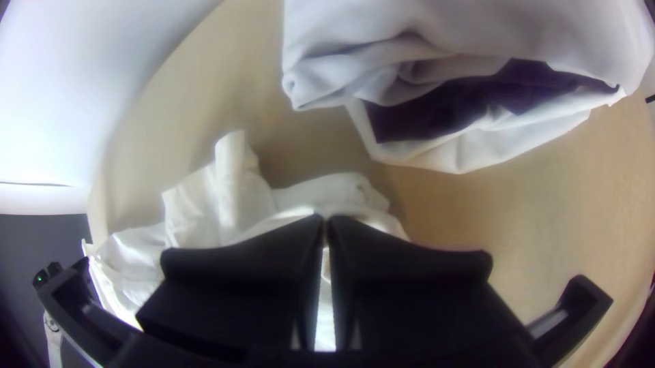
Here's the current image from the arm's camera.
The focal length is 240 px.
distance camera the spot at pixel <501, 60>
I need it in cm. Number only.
7.4
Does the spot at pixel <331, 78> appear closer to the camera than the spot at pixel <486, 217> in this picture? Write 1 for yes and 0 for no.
1
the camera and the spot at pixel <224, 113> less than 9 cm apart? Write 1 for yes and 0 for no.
0
